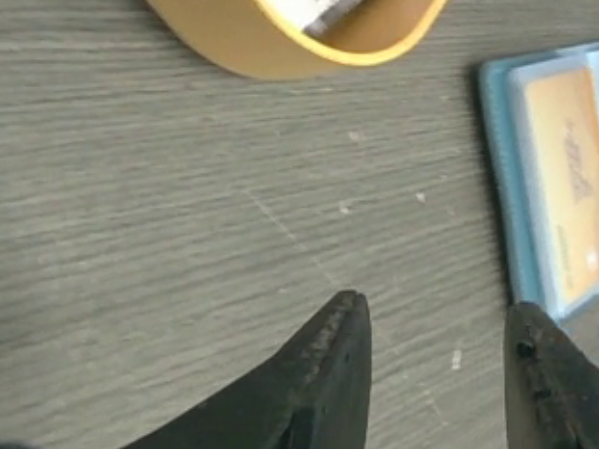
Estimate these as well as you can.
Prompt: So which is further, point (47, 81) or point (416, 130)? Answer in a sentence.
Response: The farther one is point (416, 130).

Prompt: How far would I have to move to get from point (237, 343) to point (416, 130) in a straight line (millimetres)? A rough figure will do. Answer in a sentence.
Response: I get 95 mm.

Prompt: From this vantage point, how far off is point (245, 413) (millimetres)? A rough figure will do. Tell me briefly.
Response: Approximately 91 mm.

